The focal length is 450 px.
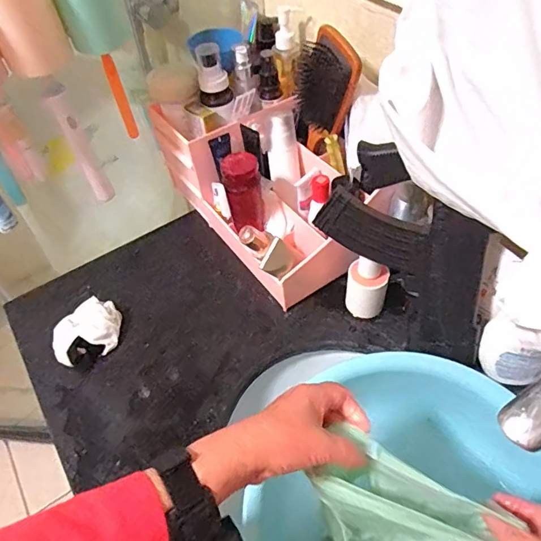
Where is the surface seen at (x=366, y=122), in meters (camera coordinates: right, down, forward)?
(0.115, -0.176, 0.538)

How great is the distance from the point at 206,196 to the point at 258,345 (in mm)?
245

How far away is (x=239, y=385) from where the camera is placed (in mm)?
569

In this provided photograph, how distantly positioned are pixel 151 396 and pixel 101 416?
0.06m

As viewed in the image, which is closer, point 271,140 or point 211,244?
point 271,140

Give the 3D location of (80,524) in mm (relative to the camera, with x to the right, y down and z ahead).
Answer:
(-111, 149, 265)

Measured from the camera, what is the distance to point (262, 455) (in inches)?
12.81

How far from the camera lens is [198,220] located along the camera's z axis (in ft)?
2.46

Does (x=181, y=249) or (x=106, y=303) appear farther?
(x=181, y=249)

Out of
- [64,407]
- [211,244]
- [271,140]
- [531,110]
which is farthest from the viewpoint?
[211,244]

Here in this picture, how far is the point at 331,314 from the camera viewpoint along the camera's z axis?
0.61 meters

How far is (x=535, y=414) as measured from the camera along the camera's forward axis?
0.39 metres

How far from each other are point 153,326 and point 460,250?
1.326 ft

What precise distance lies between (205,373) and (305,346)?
134 millimetres

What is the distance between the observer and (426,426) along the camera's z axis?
579mm

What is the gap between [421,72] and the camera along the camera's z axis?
372mm

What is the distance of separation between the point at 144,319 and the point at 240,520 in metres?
0.29

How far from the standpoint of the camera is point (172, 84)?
1.21 m

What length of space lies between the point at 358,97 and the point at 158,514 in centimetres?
48.1

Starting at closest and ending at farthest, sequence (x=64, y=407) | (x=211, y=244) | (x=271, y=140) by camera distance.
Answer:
(x=64, y=407), (x=271, y=140), (x=211, y=244)

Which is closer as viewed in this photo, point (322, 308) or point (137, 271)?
point (322, 308)

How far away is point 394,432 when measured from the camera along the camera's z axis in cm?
58.6

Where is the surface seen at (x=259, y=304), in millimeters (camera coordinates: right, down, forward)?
(-15, 48, 629)
